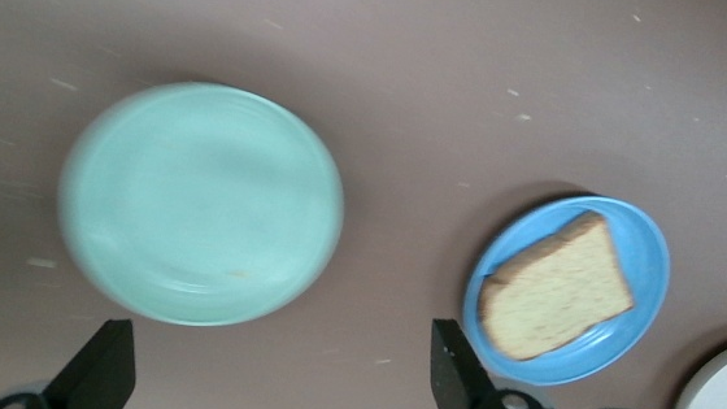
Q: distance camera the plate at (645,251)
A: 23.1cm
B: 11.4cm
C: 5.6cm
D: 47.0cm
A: D
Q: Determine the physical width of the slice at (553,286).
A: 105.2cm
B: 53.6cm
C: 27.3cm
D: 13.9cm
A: D
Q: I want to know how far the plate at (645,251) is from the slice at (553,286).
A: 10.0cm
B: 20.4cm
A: A
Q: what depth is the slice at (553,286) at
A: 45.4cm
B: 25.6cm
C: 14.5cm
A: A
